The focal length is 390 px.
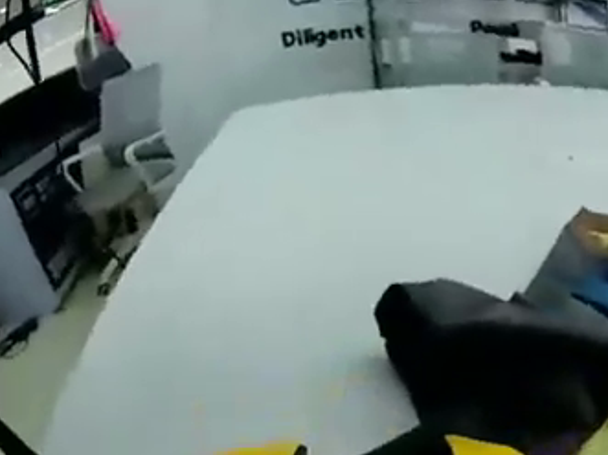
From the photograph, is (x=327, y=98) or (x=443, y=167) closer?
(x=443, y=167)

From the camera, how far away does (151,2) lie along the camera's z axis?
6.634 ft

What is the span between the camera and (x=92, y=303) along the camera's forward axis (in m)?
1.67

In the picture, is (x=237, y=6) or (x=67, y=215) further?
(x=237, y=6)

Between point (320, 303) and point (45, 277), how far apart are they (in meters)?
1.84

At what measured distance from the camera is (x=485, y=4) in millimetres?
2207

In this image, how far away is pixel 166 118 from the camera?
2.38 meters

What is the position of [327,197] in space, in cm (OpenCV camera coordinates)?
(2.2, -2.9, 36.8)

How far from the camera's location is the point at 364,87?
246.8 centimetres

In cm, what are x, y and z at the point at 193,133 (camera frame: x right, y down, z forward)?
(-74.0, -63.2, 247.7)

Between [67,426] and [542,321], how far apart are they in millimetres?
245

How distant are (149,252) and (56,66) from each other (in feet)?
10.90

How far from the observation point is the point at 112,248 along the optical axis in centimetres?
199.5

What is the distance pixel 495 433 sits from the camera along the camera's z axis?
115 mm

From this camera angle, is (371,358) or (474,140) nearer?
(371,358)

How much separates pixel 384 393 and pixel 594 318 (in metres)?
0.10

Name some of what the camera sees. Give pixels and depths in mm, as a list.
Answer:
- white counter (316, 217): 335 mm

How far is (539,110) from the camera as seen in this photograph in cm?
60.8
